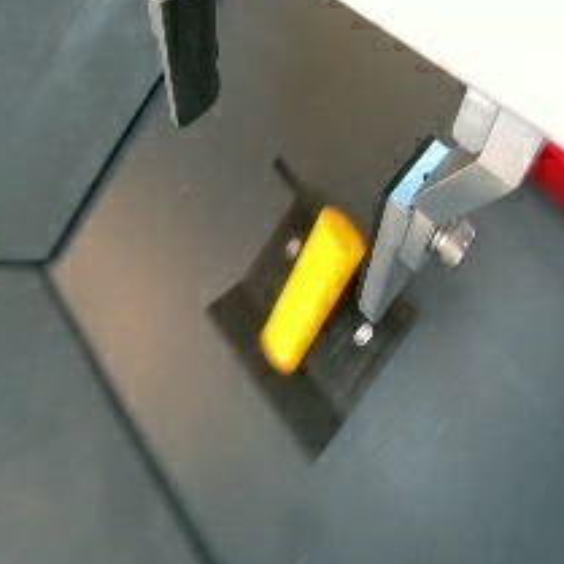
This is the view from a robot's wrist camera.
1. What's the z-distance of pixel (x=114, y=225) from the camera? (in centimeters) Leave out the unit.
40.7
2. Order pixel (x=176, y=101) and pixel (x=416, y=298) by distance to the camera: which is closest?
pixel (x=176, y=101)
3. I want to know how far pixel (x=427, y=217) is from the camera. (in centimeters) Leave out the unit.
10.3
4. how much further is pixel (x=117, y=155) than pixel (x=365, y=58) from the cam
(in centimeters) Leave out the unit.
6.3
